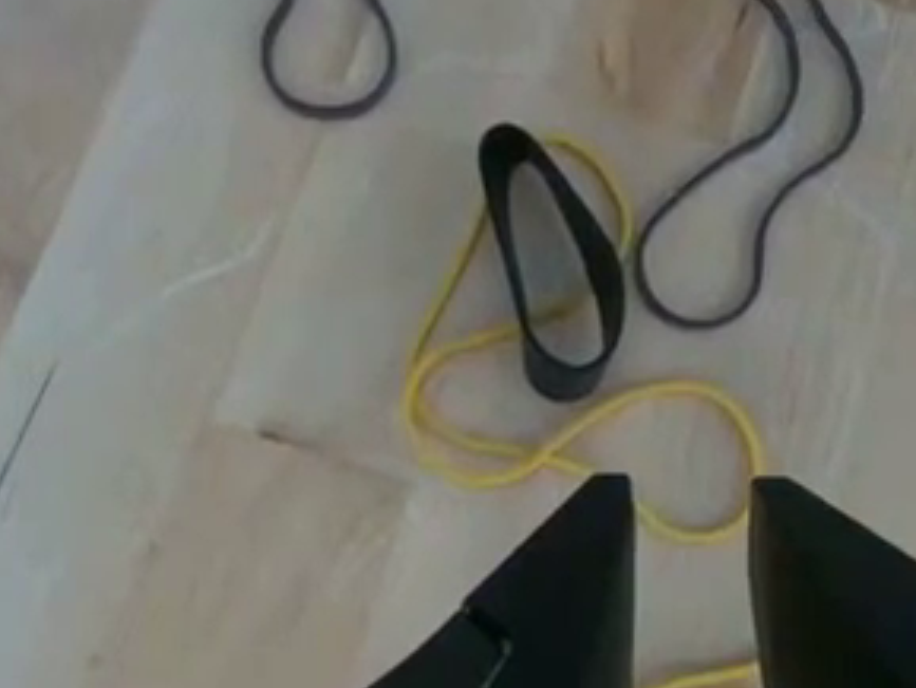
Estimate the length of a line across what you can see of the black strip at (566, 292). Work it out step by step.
Actual size: about 5.4 cm
Opposite edges: (530, 137), (590, 390)
Apparent size = sqrt((590 - 530)^2 + (390 - 137)^2) = 260 px
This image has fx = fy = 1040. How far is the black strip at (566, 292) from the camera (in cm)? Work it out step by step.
Depth = focal length * actual size / apparent size = 1040 * 5.4 / 260 = 21.6 cm
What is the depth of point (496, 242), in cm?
22.5
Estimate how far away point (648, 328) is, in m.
0.224
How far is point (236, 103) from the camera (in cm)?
22.7
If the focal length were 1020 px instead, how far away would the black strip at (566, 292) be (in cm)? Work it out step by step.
Depth = focal length * actual size / apparent size = 1020 * 5.4 / 260 = 21.2 cm
